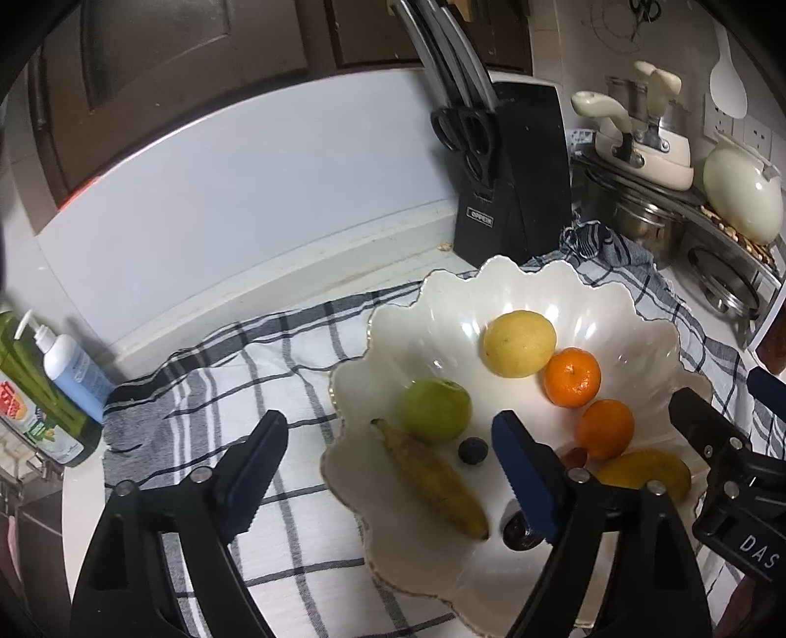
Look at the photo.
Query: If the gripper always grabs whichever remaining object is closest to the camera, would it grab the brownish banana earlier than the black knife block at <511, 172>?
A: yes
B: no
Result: A
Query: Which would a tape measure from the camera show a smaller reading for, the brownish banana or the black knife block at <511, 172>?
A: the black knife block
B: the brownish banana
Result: B
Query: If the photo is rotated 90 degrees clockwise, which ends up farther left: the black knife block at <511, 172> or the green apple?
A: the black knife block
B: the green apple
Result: B
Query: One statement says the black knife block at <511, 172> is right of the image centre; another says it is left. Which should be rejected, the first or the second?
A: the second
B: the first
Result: A
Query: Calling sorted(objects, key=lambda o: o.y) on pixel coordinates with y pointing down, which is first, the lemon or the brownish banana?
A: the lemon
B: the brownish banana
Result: A
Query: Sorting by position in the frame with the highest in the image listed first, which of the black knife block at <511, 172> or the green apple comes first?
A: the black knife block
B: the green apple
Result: A
